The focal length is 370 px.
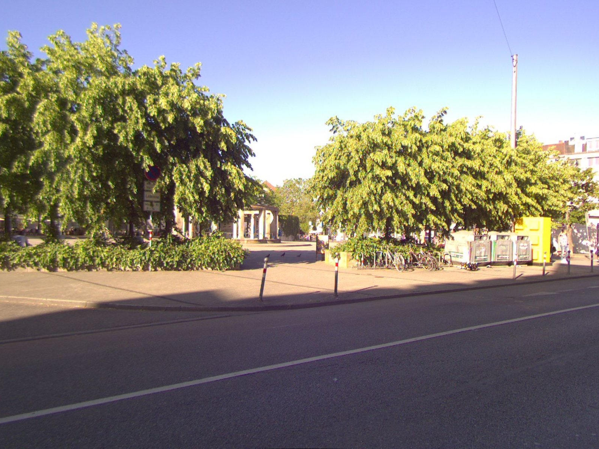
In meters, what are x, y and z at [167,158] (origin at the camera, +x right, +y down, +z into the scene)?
(-4.55, -2.20, 12.85)

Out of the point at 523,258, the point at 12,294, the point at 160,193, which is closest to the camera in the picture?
the point at 12,294

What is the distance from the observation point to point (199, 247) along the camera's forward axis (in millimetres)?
13711

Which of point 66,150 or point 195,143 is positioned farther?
point 195,143

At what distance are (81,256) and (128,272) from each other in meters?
1.80

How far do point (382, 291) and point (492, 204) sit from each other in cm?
1349

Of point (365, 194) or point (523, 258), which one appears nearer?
point (365, 194)

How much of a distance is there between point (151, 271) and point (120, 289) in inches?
134

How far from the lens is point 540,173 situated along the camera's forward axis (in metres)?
20.1

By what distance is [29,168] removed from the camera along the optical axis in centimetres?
1210

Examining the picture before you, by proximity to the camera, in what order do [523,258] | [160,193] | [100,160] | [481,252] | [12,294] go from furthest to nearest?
[523,258] > [481,252] > [160,193] > [100,160] > [12,294]

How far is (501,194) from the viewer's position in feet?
60.2

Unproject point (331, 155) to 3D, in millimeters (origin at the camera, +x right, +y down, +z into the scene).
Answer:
(1413, -2861, 15988)

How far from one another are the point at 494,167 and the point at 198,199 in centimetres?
1414

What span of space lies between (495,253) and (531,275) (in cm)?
385

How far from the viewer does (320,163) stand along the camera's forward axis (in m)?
16.3

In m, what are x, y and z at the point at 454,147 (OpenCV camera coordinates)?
(7.30, -3.47, 17.20)

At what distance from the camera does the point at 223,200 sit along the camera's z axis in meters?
13.5

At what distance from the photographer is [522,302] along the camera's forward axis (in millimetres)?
8219

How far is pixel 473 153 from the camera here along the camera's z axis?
17606 mm

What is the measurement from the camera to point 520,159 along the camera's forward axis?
18.3 m

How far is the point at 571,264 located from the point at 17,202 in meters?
23.9
